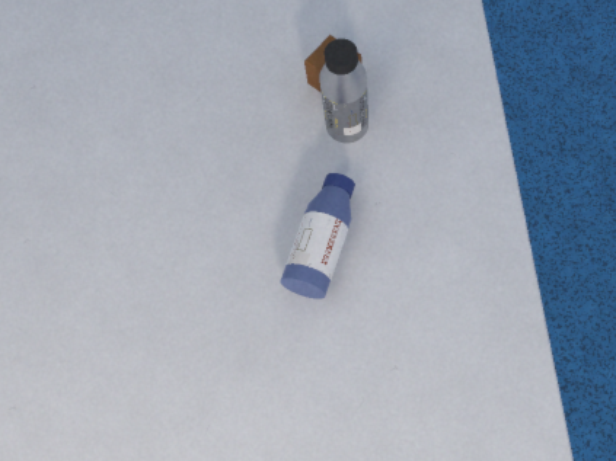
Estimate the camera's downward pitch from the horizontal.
65 deg
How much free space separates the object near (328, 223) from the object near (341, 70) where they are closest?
0.05 meters
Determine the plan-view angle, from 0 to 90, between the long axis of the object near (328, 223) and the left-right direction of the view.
72 deg
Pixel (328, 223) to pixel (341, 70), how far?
0.14 meters
